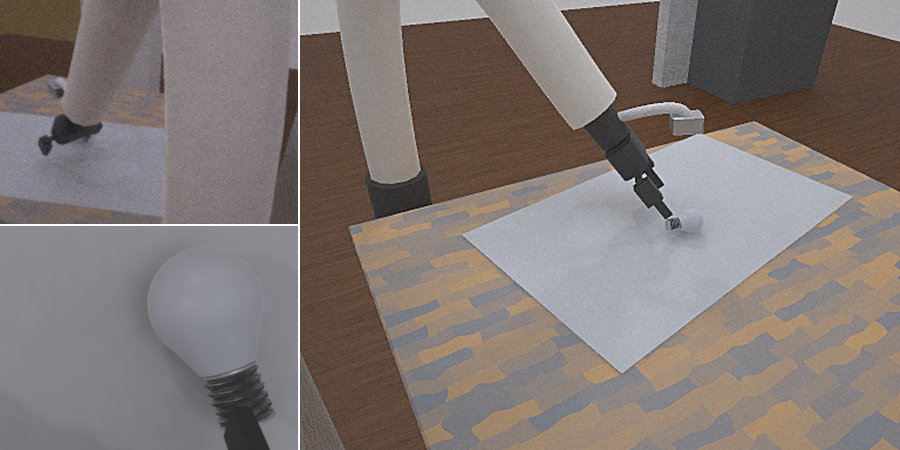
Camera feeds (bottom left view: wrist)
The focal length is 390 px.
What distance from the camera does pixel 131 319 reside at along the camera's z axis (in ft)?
0.432

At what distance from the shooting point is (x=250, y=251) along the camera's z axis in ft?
0.466

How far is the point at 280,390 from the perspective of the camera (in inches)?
5.56

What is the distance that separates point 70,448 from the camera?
0.125 meters

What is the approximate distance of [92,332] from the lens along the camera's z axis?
12.9 cm

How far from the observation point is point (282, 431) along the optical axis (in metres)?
0.140

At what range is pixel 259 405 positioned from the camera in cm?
11.5
